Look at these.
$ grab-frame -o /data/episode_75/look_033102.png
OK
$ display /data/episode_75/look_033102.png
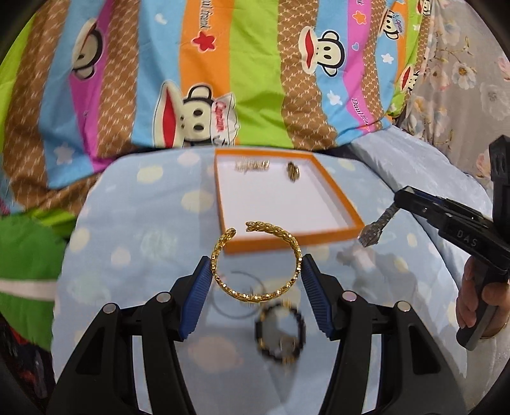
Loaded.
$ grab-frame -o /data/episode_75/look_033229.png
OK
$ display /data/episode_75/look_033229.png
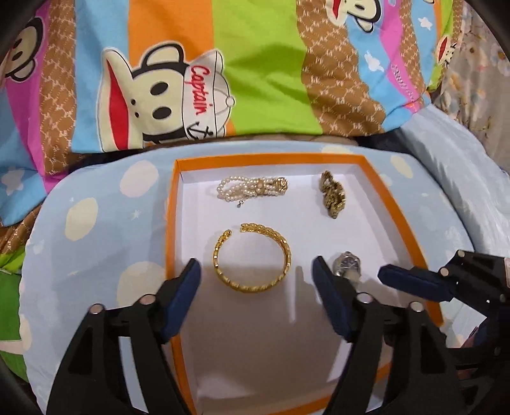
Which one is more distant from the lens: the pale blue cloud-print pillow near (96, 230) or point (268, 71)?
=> Point (268, 71).
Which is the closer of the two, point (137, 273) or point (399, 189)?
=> Point (137, 273).
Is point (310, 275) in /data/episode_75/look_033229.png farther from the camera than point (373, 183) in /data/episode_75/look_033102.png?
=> No.
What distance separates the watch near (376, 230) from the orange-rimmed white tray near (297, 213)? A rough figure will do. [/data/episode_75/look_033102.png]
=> Roughly 14 centimeters.
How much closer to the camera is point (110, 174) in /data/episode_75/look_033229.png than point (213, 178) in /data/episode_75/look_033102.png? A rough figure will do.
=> 15 centimeters.
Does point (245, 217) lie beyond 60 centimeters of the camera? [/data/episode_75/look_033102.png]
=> No.
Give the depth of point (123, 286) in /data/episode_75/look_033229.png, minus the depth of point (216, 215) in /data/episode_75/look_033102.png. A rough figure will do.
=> -15 centimeters.
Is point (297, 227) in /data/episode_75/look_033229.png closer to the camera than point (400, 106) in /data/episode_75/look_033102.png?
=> Yes.
